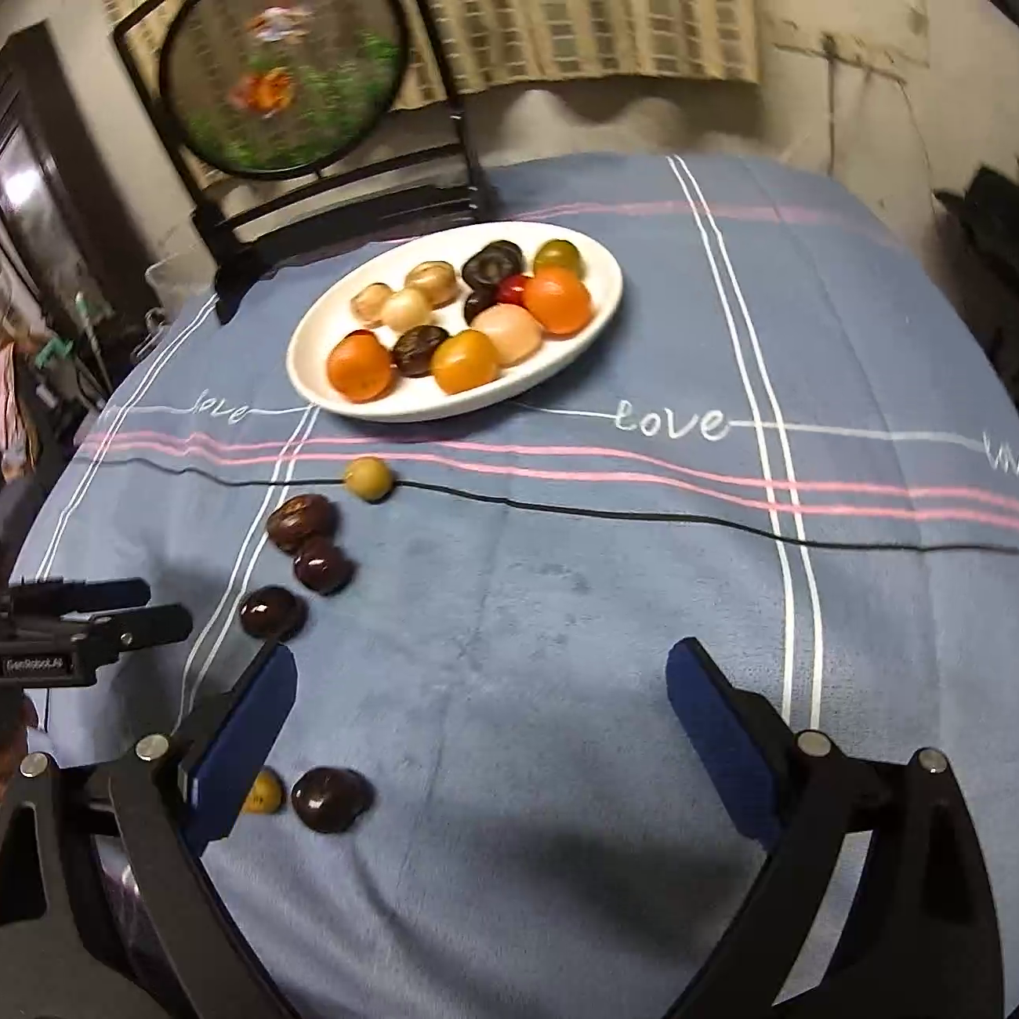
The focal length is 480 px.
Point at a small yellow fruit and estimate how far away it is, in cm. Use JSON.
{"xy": [366, 476], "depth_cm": 26.5}
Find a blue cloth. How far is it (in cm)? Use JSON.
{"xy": [549, 854], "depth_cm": 15.2}
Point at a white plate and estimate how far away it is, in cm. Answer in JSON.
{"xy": [549, 359], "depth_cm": 25.9}
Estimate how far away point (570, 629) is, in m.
0.206
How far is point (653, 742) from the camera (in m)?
0.168
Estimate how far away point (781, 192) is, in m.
0.364
